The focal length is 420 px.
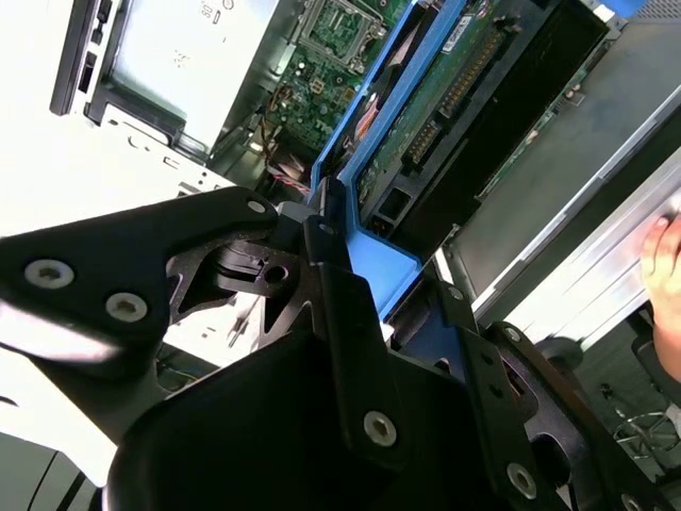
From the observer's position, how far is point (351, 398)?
0.068 meters

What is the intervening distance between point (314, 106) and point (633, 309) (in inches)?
18.49

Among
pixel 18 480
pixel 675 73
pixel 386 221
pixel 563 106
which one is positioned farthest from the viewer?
pixel 18 480

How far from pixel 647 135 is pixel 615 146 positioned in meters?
0.043

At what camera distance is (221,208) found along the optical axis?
3.99 inches

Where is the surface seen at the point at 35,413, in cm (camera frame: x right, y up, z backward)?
(-5.1, -2.7, -6.9)

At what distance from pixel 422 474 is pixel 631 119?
34.1cm

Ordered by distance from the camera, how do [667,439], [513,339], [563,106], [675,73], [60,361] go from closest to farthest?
[60,361], [513,339], [675,73], [563,106], [667,439]

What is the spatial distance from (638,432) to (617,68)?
175.9 cm

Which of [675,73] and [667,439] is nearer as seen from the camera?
[675,73]

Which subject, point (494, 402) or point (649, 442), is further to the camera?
point (649, 442)

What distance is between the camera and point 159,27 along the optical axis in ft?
0.842

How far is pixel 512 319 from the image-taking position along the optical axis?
0.551 meters

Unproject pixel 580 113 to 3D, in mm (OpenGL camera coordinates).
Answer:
(216, 125, -373)

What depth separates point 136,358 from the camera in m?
0.066

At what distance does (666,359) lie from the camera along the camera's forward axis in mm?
613

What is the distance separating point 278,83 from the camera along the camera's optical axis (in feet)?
1.319

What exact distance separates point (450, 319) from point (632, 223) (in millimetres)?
481

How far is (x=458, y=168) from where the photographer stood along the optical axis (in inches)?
5.18

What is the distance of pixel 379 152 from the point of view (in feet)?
0.521

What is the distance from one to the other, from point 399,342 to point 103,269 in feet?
0.285

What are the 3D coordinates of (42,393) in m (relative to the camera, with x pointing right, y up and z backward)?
(-0.046, -0.022, -0.065)

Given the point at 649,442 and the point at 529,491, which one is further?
the point at 649,442
